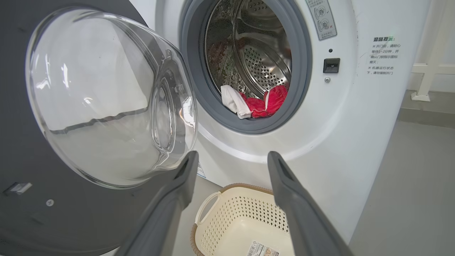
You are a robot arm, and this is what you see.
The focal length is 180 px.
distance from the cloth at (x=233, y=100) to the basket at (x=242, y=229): 397 mm
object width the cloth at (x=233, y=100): 53 mm
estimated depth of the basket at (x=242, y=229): 536 mm
